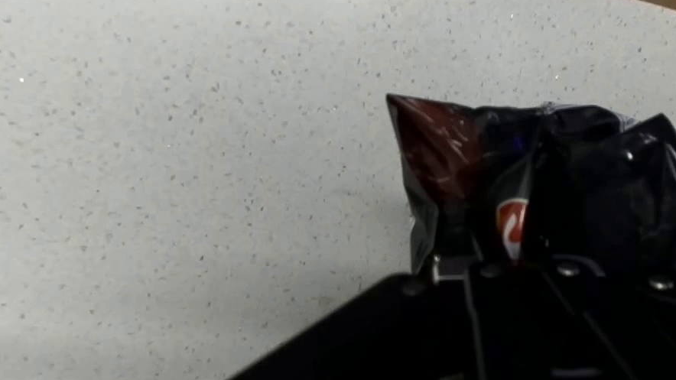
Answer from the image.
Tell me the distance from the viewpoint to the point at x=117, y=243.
That's 34.1 cm.
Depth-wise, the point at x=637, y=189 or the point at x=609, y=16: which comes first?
Should be the point at x=637, y=189.
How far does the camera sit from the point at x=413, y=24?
Somewhere near 34.5 cm.
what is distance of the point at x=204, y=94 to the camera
Maybe 33.5 cm.
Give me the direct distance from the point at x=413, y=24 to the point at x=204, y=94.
My estimate is 13.2 cm.
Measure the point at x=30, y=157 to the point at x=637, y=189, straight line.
Roughly 30.9 cm.
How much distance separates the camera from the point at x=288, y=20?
33.5 cm, roughly.
